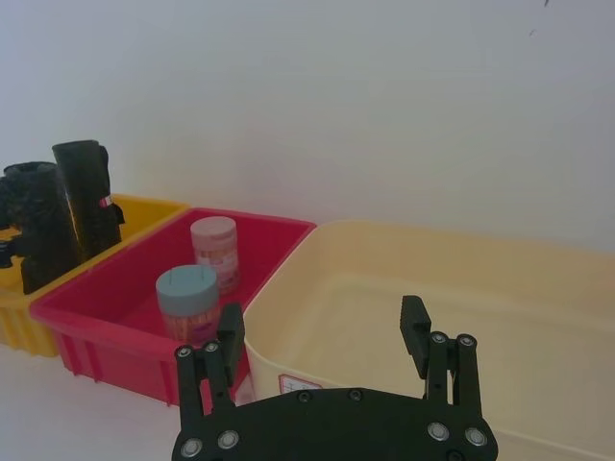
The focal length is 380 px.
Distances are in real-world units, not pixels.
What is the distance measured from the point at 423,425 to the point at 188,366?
8.6 cm

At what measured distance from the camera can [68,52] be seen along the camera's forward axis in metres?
0.548

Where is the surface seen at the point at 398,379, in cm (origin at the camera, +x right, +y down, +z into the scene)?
(7.7, 13.0, 32.7)

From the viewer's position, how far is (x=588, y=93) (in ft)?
1.200

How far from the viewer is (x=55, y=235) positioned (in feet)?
1.222

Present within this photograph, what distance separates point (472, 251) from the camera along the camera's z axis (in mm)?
411

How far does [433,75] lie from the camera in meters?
0.407

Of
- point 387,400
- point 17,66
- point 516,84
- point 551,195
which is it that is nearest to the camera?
point 387,400

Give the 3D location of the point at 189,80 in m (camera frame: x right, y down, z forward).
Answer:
(-0.161, -0.203, 0.505)

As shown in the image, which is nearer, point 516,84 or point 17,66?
point 516,84

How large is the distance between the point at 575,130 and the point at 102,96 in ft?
2.022

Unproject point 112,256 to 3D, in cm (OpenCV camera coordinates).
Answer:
(-19.7, 2.6, 37.6)

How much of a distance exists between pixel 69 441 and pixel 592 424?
392 mm

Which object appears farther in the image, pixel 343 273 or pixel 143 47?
pixel 143 47

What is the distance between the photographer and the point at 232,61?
0.477 metres

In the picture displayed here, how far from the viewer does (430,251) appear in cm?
42.8

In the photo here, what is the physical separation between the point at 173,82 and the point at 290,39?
7.08 inches

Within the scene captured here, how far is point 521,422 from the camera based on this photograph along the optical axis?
0.289m

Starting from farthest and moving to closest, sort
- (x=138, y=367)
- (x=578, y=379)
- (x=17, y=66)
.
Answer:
(x=17, y=66), (x=578, y=379), (x=138, y=367)

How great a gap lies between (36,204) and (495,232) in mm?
493

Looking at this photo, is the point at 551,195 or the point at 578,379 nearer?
the point at 578,379

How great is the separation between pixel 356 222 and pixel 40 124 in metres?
0.560

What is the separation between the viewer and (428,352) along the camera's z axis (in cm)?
14.7
